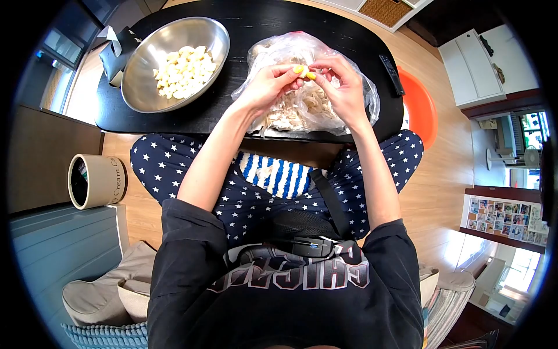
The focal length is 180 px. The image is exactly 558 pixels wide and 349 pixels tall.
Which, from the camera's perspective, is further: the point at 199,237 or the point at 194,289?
the point at 199,237

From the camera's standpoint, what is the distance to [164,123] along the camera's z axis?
32.9cm

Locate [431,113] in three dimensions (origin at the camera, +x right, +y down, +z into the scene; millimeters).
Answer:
(678, -305, 548)

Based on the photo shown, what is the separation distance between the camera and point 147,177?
26.3 centimetres

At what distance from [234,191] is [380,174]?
29.2 cm

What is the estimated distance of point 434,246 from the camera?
0.968 meters

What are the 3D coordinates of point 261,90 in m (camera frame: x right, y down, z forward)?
(-0.029, -0.135, 0.241)

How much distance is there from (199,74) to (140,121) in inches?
7.16

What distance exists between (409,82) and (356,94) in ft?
2.156

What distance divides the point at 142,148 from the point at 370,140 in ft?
1.315

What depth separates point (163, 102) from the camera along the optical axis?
12.64 inches

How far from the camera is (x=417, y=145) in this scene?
34.7cm

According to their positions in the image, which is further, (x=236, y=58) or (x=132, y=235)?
(x=132, y=235)

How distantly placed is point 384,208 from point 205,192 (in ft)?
1.021

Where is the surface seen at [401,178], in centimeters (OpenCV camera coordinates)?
(29.6, -0.6, 36.9)

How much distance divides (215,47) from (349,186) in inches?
17.59

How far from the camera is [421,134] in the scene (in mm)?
584

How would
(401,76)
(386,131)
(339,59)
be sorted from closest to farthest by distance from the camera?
(339,59) < (386,131) < (401,76)

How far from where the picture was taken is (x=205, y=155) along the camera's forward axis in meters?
0.261

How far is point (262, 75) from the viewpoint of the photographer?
9.53 inches

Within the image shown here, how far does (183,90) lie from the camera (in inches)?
12.48

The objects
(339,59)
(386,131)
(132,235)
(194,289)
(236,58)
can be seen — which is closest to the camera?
(194,289)

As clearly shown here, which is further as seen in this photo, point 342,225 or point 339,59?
point 342,225
